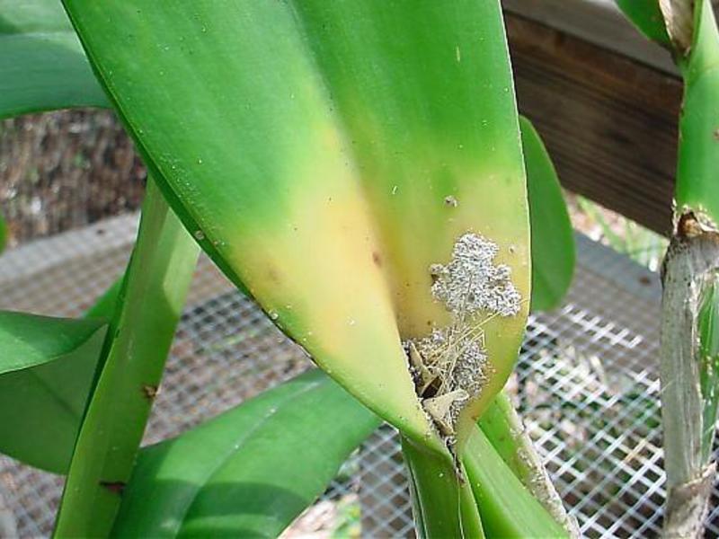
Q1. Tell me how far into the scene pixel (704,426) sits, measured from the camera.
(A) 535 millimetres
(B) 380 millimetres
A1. (A)

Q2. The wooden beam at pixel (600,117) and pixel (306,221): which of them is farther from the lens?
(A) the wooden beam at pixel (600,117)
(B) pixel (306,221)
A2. (A)

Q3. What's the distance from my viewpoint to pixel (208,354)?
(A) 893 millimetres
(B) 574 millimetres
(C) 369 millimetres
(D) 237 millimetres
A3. (A)

